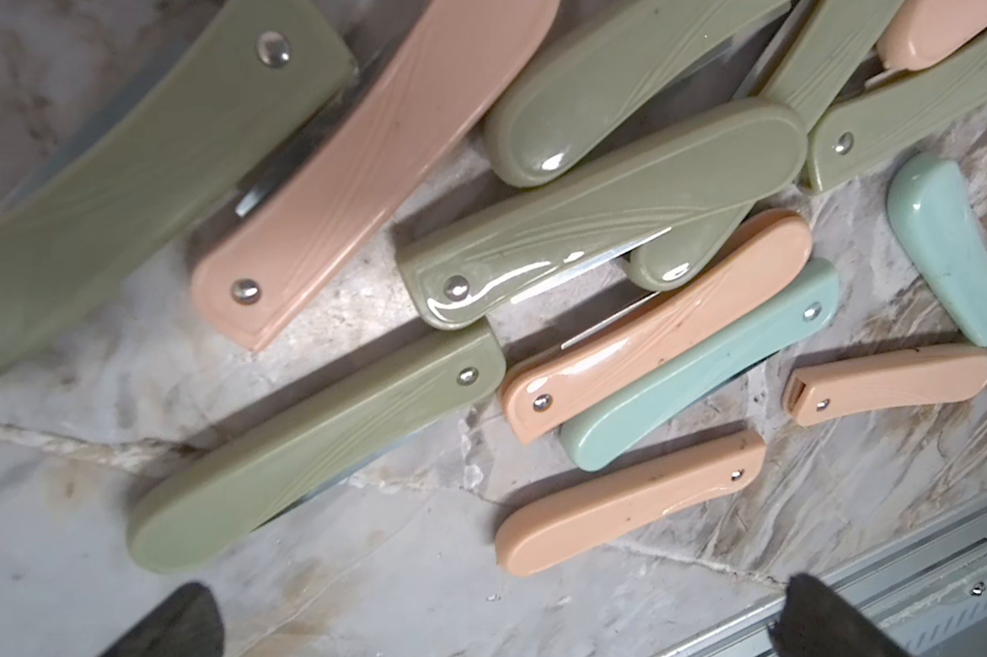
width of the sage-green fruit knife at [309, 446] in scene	2.1 centimeters.
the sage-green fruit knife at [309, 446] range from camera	13.5 centimeters.
